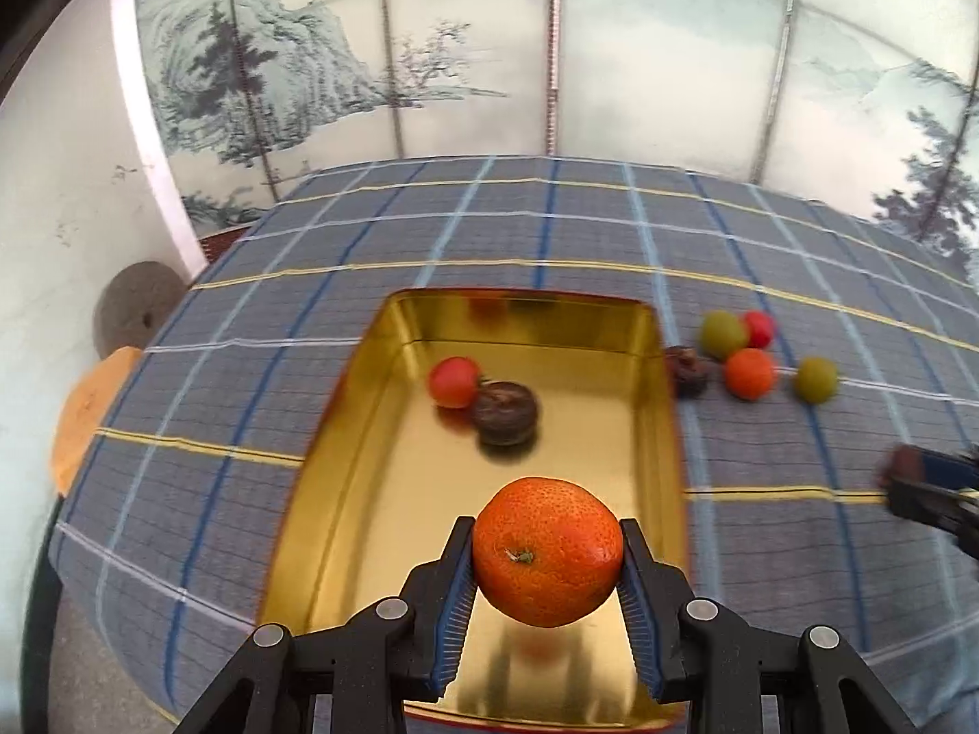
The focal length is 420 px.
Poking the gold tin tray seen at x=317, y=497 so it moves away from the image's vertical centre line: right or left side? right
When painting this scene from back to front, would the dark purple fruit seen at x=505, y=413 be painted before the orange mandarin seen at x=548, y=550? yes
